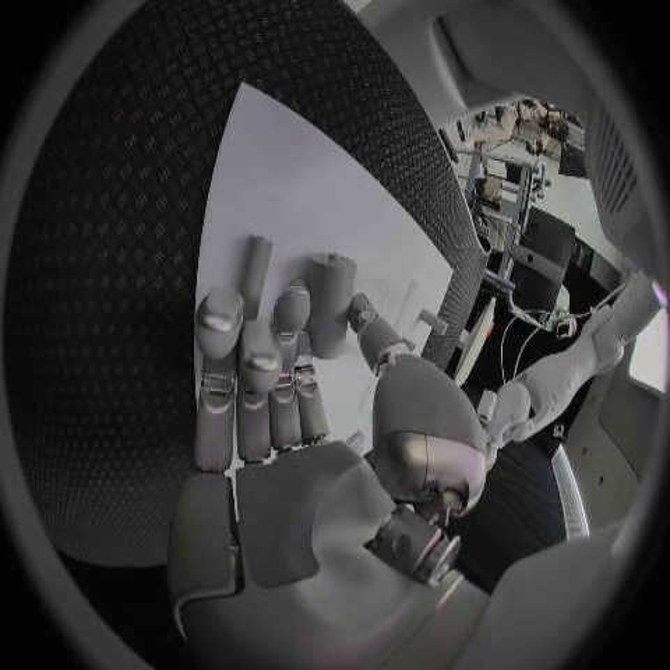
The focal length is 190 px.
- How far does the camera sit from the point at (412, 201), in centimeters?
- Roughly 17.5 centimeters from the viewpoint.
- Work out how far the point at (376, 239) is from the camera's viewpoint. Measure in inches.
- Its depth is about 6.3 inches.
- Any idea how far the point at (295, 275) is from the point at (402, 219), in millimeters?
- They're about 125 millimeters apart.
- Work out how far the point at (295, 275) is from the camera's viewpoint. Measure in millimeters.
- 130 millimeters.
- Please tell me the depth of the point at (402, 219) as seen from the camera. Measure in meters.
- Approximately 0.172 meters.
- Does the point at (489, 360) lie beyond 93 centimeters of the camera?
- yes
